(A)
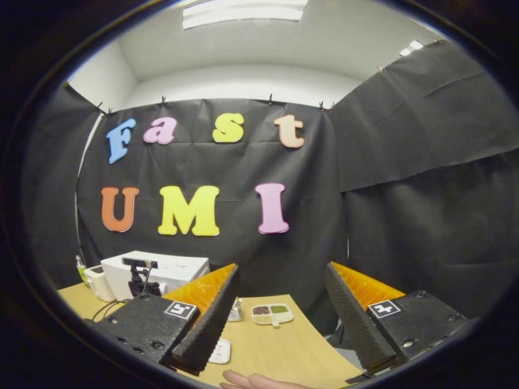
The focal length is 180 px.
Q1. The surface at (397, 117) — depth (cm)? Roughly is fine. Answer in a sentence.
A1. The surface at (397, 117) has a depth from the camera of 54cm.

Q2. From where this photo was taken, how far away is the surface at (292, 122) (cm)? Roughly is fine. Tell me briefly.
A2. From the lens, the surface at (292, 122) is about 107cm away.

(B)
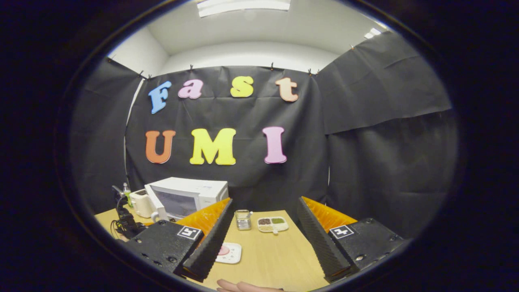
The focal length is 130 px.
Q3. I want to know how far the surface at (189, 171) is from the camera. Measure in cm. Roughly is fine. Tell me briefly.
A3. The camera is separated from the surface at (189, 171) by 88cm.

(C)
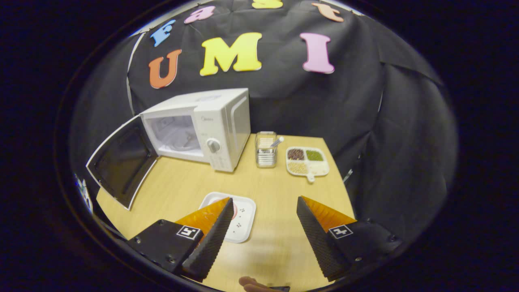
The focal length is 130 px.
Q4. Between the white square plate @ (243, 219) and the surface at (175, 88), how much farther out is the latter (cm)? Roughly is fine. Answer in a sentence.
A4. The depth gap between the white square plate @ (243, 219) and the farther surface at (175, 88) is 30cm.

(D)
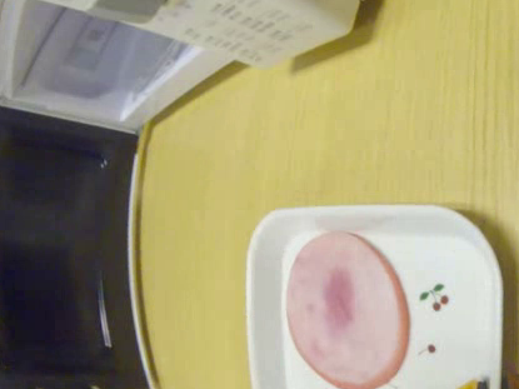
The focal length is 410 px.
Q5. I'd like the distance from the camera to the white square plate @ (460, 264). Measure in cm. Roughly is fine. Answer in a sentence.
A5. In camera coordinates, the white square plate @ (460, 264) has a depth of 14cm.

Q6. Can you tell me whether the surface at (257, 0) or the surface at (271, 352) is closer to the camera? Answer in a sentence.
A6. Depth-wise, of the surface at (257, 0) and the surface at (271, 352), the nearer is the surface at (257, 0).

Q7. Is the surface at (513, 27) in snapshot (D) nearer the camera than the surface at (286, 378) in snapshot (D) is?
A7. Yes.

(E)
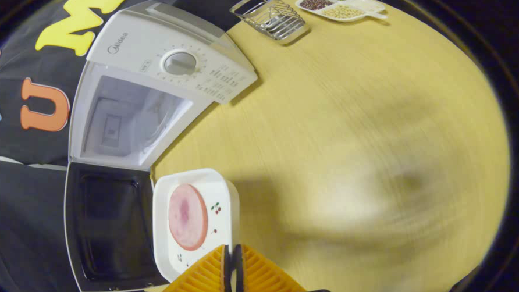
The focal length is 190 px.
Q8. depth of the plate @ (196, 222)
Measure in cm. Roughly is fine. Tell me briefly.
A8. The plate @ (196, 222) has a depth from the camera of 17cm.

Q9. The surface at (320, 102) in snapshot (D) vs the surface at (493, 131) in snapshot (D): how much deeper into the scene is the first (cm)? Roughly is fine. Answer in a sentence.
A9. With the surface at (493, 131) in snapshot (D) set to zero depth, the surface at (320, 102) in snapshot (D) sits at 10cm.

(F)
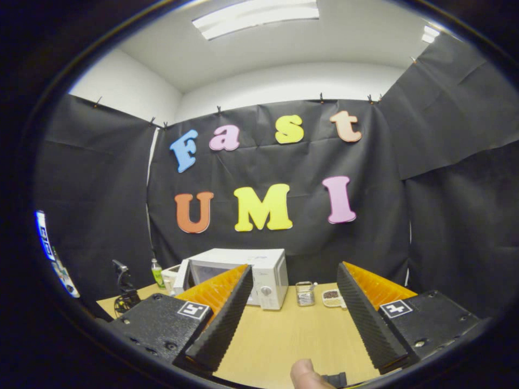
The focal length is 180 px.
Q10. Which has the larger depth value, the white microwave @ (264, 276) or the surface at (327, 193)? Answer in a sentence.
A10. Of the pair the white microwave @ (264, 276) and the surface at (327, 193), the one farther out is the surface at (327, 193).

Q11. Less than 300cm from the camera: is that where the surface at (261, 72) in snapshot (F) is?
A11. Yes.

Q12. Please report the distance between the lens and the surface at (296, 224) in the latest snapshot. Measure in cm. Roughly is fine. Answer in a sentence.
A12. The estimated depth of the surface at (296, 224) in the latest snapshot from the camera is 100cm.

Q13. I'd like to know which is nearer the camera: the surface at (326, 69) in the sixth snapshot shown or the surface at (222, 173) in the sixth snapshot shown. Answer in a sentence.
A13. When the surface at (326, 69) in the sixth snapshot shown and the surface at (222, 173) in the sixth snapshot shown are compared by distance to the camera, the closer is the surface at (222, 173) in the sixth snapshot shown.

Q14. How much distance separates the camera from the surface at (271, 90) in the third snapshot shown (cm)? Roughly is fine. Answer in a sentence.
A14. In camera coordinates, the surface at (271, 90) in the third snapshot shown has a depth of 62cm.

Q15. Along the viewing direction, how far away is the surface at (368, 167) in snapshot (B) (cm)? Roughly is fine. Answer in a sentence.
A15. The z-distance from the camera to the surface at (368, 167) in snapshot (B) is 58cm.

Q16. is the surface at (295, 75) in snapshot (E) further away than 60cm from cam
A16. No.

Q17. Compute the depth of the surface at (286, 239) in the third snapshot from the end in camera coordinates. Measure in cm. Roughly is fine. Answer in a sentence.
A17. The camera sees the surface at (286, 239) in the third snapshot from the end at a depth of 23cm.

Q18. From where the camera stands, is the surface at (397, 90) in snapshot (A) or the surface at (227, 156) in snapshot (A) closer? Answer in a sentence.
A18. Looking at the surface at (397, 90) in snapshot (A) and the surface at (227, 156) in snapshot (A), the camera sits closer to the surface at (397, 90) in snapshot (A).

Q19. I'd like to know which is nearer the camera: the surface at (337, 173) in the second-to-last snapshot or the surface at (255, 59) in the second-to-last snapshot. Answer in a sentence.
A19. Comparing the surface at (337, 173) in the second-to-last snapshot with the surface at (255, 59) in the second-to-last snapshot, the nearer to the camera is the surface at (337, 173) in the second-to-last snapshot.

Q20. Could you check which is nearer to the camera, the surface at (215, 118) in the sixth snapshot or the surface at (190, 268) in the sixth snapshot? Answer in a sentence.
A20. Depth-wise, of the surface at (215, 118) in the sixth snapshot and the surface at (190, 268) in the sixth snapshot, the nearer is the surface at (190, 268) in the sixth snapshot.

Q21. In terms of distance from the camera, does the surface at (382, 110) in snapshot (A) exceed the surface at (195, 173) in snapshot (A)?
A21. No.

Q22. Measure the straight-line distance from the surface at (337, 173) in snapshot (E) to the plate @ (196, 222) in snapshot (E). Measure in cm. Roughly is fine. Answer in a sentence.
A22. As the crow flies, the surface at (337, 173) in snapshot (E) to the plate @ (196, 222) in snapshot (E) is 17cm.

